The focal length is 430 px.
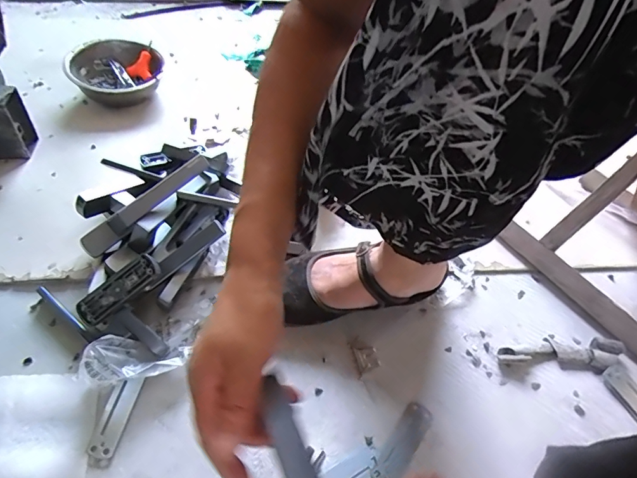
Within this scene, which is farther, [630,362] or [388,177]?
[630,362]

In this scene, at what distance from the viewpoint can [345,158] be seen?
0.354m

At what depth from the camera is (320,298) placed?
50.3 cm

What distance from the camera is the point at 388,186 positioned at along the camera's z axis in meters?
0.364

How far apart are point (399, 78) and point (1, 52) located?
31.28 inches

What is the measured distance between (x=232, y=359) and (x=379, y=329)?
11.91 inches

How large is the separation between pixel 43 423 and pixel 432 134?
0.447 metres

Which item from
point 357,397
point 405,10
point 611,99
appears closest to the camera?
point 405,10

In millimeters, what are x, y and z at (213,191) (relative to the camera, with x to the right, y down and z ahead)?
(-160, -72, 647)

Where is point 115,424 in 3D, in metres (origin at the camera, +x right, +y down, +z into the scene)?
(-0.208, 0.190, 0.425)

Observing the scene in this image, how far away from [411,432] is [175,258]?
1.074 feet

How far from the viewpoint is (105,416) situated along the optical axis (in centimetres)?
42.9

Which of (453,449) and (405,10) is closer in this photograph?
(405,10)

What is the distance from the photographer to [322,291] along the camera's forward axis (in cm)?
50.5

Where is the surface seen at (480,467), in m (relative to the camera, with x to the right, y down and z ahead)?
(0.163, 0.232, 0.451)

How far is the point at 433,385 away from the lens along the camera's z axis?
1.628 ft

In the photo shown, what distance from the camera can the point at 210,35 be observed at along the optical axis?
1.117 m

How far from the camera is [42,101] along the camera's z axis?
2.715 feet

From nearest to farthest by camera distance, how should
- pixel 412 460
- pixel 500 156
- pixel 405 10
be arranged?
pixel 405 10, pixel 500 156, pixel 412 460

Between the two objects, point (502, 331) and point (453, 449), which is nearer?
point (453, 449)

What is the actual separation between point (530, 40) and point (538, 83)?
0.022 meters

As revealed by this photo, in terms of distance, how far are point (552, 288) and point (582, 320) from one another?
0.176ft

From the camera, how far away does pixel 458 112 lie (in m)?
0.249
